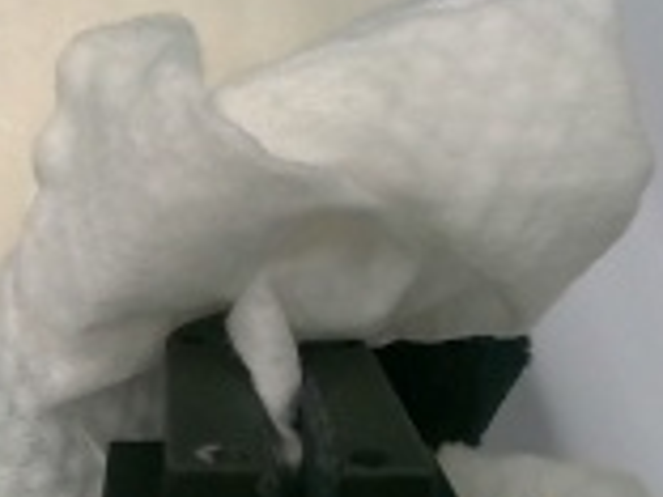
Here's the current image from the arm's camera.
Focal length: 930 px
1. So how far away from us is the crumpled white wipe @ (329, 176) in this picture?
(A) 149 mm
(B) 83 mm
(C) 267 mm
B
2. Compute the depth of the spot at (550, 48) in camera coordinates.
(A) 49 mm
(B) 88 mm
B
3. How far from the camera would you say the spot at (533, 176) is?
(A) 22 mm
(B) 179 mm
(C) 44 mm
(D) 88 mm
D
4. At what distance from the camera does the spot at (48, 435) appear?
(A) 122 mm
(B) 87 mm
B
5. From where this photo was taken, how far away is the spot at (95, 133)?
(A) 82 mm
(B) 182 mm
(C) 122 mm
A
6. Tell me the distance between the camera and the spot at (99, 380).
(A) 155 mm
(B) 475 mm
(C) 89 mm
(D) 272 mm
C
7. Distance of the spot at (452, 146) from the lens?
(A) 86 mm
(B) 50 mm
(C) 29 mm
A
